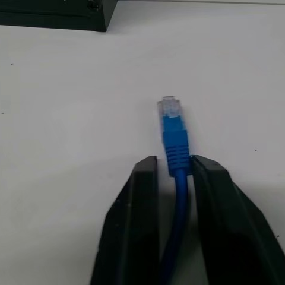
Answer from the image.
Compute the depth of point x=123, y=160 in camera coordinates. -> The distance from the camera to point x=123, y=160 comes out to 10.8 cm.
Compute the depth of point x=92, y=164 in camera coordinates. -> The distance from the camera to point x=92, y=164 comes out to 10.8 cm.
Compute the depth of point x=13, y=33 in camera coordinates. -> The distance from the camera to point x=13, y=33 comes out to 17.8 cm.
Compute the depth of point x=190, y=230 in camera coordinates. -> The distance from the camera to point x=190, y=230 comes out to 8.4 cm.
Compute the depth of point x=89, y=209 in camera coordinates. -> The distance from the camera to point x=89, y=209 comes out to 9.6 cm.
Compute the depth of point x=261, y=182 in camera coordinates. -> The distance from the camera to point x=261, y=182 comes out to 10.0 cm.
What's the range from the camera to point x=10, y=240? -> In camera coordinates, point x=10, y=240 has a depth of 9.1 cm.
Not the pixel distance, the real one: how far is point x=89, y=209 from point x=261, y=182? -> Point x=89, y=209 and point x=261, y=182 sit about 7.4 cm from each other.
